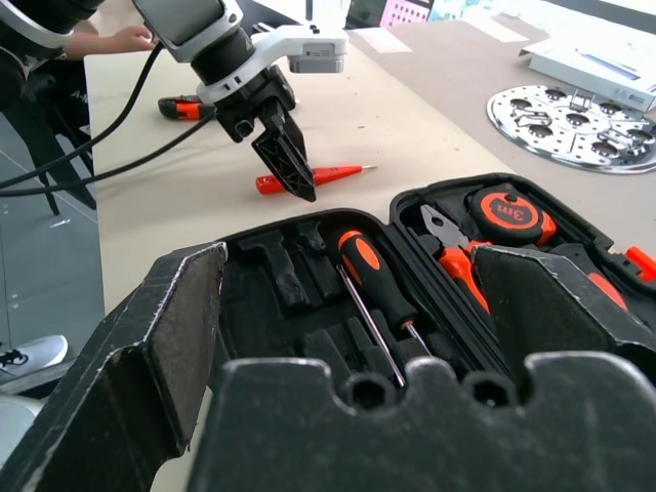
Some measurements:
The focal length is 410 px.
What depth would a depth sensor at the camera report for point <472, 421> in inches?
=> approx. 1.8 inches
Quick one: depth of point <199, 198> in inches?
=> approx. 14.2 inches
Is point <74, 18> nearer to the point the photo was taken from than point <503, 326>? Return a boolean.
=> false
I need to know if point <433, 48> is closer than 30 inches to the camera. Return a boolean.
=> true
